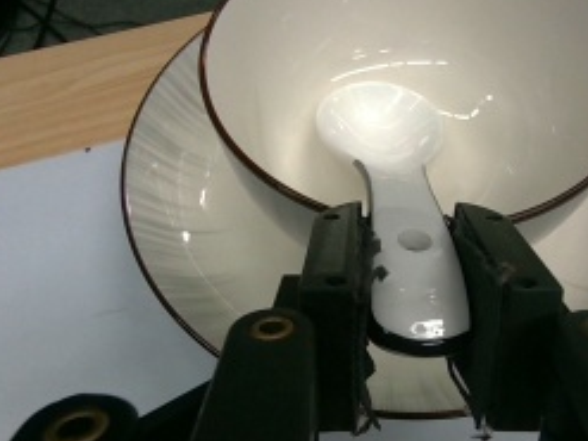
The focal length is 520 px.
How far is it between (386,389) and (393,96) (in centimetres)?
9.7

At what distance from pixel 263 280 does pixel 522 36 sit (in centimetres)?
11.4

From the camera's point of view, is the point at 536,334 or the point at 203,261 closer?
the point at 536,334

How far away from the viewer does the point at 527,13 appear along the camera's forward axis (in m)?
0.153

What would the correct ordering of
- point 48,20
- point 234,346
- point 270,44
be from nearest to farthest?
1. point 234,346
2. point 270,44
3. point 48,20

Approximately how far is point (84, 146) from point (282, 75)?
0.415 ft

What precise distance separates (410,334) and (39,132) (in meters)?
0.230

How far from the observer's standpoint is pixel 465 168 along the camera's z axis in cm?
16.9

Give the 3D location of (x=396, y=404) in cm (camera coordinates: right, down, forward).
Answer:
(2.3, 4.1, 11.1)

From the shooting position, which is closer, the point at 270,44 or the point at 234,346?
the point at 234,346

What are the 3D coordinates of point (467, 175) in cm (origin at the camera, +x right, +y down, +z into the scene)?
(5.9, -1.5, 16.8)

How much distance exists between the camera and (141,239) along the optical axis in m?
0.160

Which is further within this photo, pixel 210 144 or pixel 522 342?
pixel 210 144

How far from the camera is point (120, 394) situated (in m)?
0.166

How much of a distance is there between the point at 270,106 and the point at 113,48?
0.158 m

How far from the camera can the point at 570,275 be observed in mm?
153

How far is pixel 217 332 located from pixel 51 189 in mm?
107

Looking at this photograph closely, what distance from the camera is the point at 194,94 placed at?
0.630 feet

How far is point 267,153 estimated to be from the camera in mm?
163

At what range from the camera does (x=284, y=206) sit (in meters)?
0.098

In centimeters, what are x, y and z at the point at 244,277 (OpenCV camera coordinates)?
(-1.6, 1.9, 17.1)

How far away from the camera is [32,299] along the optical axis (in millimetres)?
188

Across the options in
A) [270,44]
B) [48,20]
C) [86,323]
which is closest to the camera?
[270,44]
